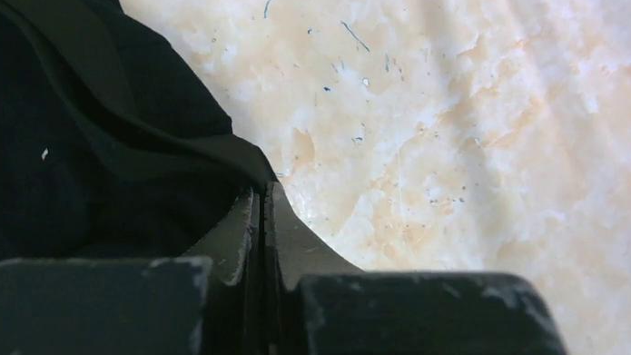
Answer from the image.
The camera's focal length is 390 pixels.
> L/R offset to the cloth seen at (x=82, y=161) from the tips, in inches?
3.2 inches left.
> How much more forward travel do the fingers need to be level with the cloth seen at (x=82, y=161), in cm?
2.5 centimetres.
